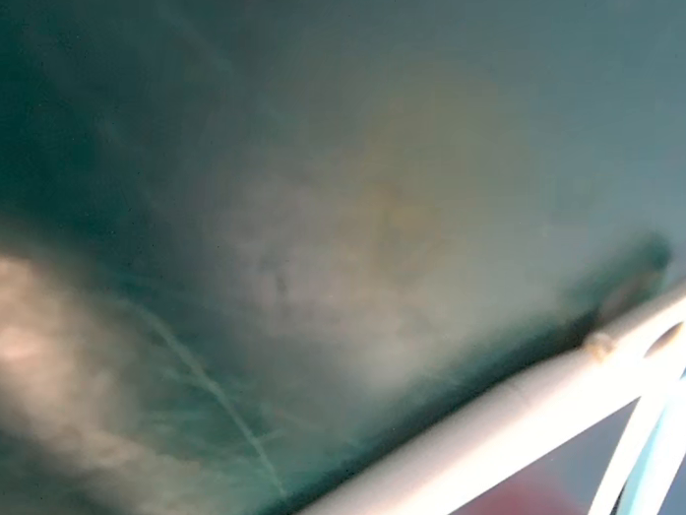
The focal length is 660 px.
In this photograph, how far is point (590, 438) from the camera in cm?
11.9

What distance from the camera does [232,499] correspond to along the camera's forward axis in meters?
0.08

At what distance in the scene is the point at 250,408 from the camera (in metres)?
0.07

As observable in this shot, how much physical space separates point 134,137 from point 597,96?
41mm

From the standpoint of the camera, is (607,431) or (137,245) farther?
(607,431)

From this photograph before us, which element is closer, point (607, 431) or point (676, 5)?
point (676, 5)

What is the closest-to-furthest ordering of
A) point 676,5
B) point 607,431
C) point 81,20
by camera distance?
point 81,20 → point 676,5 → point 607,431

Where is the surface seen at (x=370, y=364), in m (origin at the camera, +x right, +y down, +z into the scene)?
(0.003, 0.011, 0.073)

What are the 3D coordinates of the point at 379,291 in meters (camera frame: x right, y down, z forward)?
(0.003, 0.003, 0.065)

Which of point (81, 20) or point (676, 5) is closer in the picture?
point (81, 20)

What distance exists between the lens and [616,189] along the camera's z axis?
0.241ft

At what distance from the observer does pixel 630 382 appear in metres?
0.10

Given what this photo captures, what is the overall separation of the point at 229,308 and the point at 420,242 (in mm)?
19

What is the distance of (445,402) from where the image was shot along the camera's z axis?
0.09 m

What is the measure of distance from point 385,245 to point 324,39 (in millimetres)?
22

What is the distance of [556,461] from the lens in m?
0.12

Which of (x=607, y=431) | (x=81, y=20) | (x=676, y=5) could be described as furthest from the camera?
(x=607, y=431)

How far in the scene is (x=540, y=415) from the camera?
3.69 inches

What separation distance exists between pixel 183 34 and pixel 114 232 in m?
0.01

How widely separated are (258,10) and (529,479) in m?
0.10

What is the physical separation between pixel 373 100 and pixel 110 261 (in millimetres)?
22

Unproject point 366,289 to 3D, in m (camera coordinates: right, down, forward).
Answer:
(0.002, 0.003, 0.064)

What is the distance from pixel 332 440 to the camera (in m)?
0.08
